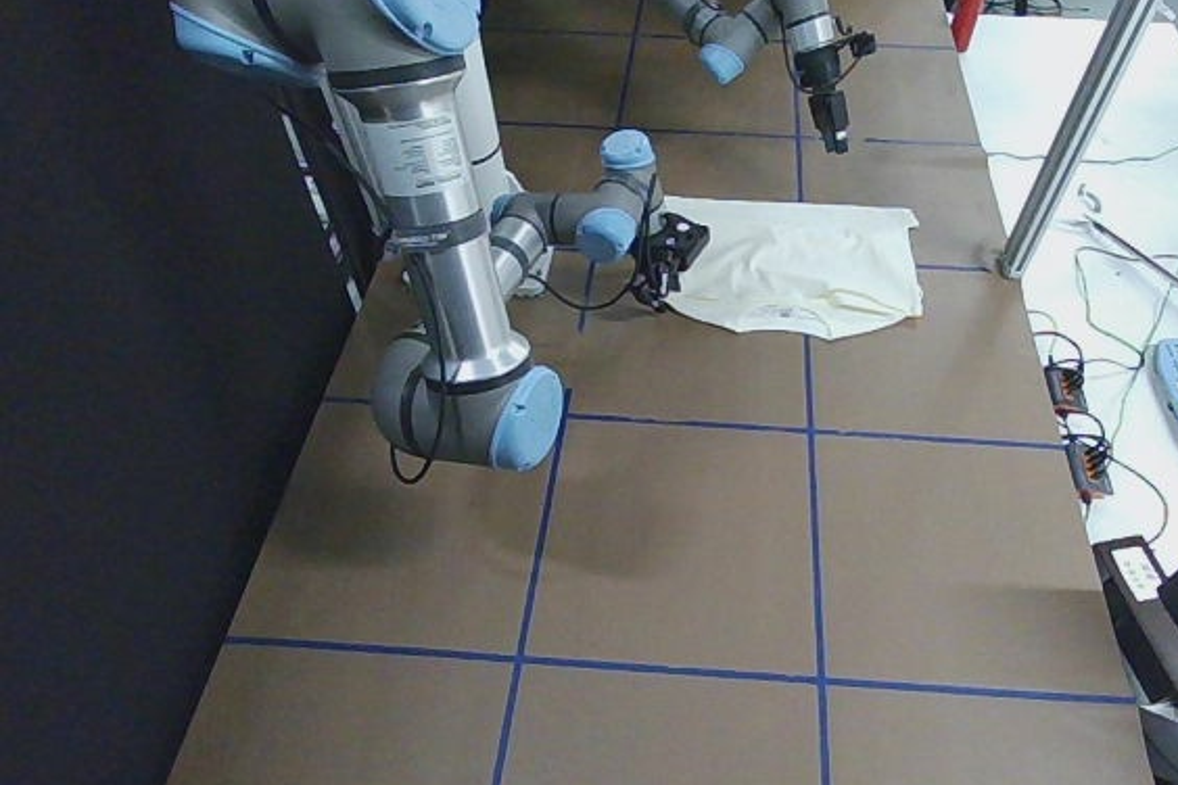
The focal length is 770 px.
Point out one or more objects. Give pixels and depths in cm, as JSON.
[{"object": "cream long-sleeve cat shirt", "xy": [821, 270], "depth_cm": 144.9}, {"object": "aluminium frame post", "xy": [1120, 44], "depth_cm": 107.1}]
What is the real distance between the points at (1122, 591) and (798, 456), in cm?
50.0
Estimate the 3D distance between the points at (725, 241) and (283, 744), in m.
1.087
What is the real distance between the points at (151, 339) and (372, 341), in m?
0.431
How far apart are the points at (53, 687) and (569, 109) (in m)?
1.451
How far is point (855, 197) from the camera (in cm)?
157.5
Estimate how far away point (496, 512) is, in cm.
115.2
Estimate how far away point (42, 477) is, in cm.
77.0
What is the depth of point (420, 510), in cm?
115.0
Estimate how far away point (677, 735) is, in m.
0.967
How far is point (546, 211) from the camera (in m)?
1.100
